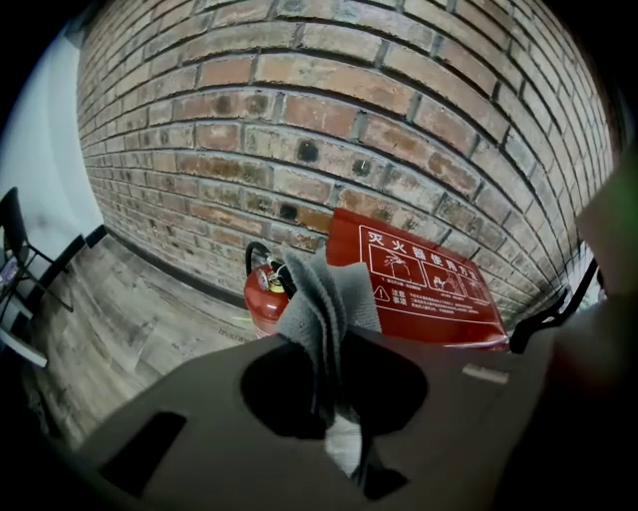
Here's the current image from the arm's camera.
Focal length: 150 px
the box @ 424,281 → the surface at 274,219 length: 28.5 centimeters
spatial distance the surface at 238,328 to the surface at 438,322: 66.7 centimeters
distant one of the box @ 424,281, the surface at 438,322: the box @ 424,281
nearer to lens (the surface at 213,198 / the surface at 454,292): the surface at 454,292
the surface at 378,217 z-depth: 26.5 centimeters
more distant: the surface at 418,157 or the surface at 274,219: the surface at 274,219
